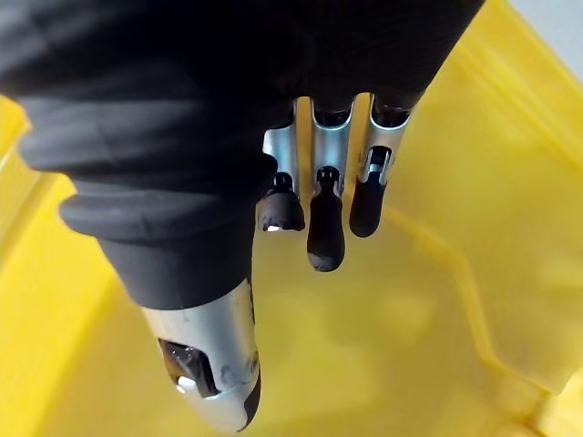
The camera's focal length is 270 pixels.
Depth of the surface at (243,283) from the viewer? (in centimetres) A rough figure will do. Tell me briefly.
Answer:
Relative to the camera, the surface at (243,283) sits at a depth of 6 centimeters.
Depth of the surface at (176,351) from the viewer? (in centimetres) A rough figure will do. Tell me briefly.
Answer:
Relative to the camera, the surface at (176,351) sits at a depth of 6 centimeters.
Depth of the surface at (206,407) from the viewer? (in centimetres) A rough figure will do. Tell me briefly.
Answer:
Relative to the camera, the surface at (206,407) sits at a depth of 7 centimeters.
